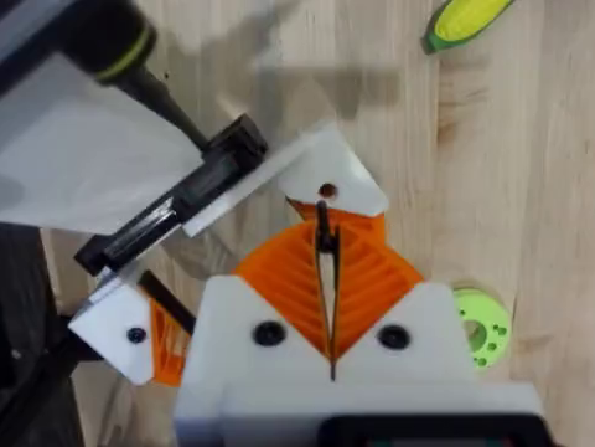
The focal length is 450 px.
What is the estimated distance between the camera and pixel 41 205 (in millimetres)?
162

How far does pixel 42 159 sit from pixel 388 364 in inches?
4.74

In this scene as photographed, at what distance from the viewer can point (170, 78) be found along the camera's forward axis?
1.259 ft

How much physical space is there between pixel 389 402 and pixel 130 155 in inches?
5.02

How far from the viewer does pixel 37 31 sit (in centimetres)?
9.5

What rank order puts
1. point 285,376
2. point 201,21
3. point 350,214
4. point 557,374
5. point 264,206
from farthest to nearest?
point 557,374, point 264,206, point 201,21, point 350,214, point 285,376

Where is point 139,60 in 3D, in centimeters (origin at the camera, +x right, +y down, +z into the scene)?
(-3.8, -4.0, 11.2)

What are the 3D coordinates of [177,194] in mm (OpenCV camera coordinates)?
(-54, -13, 210)

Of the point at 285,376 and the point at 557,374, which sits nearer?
the point at 285,376

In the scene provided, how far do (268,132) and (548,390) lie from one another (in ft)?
1.36

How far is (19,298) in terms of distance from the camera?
125.8cm

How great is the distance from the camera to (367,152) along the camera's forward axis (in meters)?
0.41

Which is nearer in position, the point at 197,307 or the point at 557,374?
the point at 197,307

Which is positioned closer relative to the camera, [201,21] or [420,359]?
[420,359]

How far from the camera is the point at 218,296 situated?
0.495 feet

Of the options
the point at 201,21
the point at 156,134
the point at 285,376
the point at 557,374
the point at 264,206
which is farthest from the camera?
the point at 557,374

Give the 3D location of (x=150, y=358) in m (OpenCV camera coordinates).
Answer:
(-0.081, 0.074, 0.256)

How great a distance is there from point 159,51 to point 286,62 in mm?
105

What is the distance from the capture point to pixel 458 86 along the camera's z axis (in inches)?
15.60

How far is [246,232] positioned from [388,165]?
0.477ft

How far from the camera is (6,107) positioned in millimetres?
119

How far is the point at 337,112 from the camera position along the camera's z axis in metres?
0.40

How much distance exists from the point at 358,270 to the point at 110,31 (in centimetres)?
11.0
